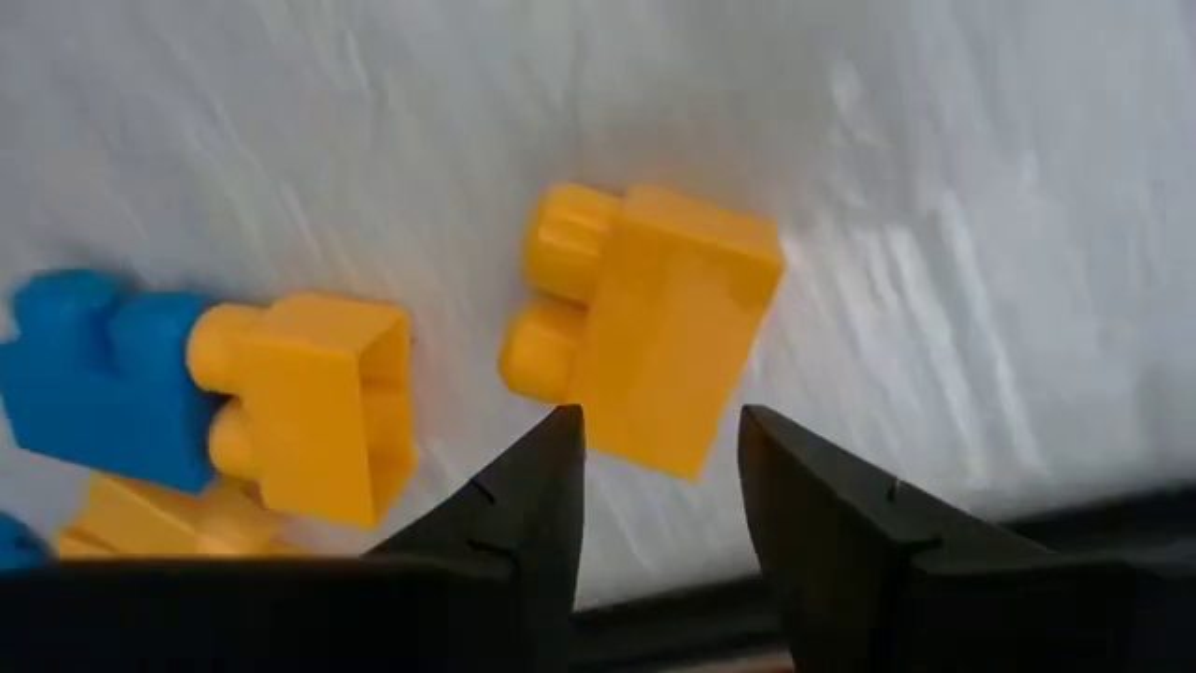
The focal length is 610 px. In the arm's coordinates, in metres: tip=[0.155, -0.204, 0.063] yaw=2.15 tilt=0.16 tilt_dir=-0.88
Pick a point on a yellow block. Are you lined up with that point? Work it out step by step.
Yellow block: at (658, 268)
Spot straight below the gripper: (668, 346)
Offset right in the image: about -0.004 m
Offset up in the image: about 0.020 m
Image right, in the arm's axes = (cos(yaw), sin(yaw)) = (cos(2.15), sin(2.15)) = (-0.547, 0.837)
Image up, in the arm's axes = (-sin(yaw), cos(yaw)) = (-0.837, -0.547)
Move = offset right * image right + offset up * image up = -0.004 * (-0.547, 0.837) + 0.020 * (-0.837, -0.547) = (-0.015, -0.014) m
Target = tip + move = (0.155, -0.204) + (-0.015, -0.014) = (0.140, -0.218) m
Length of the move = sqrt((-0.015)^2 + (-0.014)^2) = 0.021 m
Lined up (within 0.02 m)? 0.021 >= 0.02, so no
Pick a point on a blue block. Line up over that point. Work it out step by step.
Blue block: at (109, 410)
Spot straight below the gripper: (668, 346)
Offset right in the image: about -0.170 m
Offset up in the image: about -0.033 m
Image right, in the arm's axes = (cos(yaw), sin(yaw)) = (cos(2.15), sin(2.15)) = (-0.547, 0.837)
Image up, in the arm's axes = (-sin(yaw), cos(yaw)) = (-0.837, -0.547)
Move = offset right * image right + offset up * image up = -0.170 * (-0.547, 0.837) + (-0.033) * (-0.837, -0.547) = (0.121, -0.124) m
Target = tip + move = (0.155, -0.204) + (0.121, -0.124) = (0.276, -0.328) m
Length of the move = sqrt(0.121^2 + (-0.124)^2) = 0.173 m
Already lined up (within 0.02 m)? 0.173 >= 0.02, so no
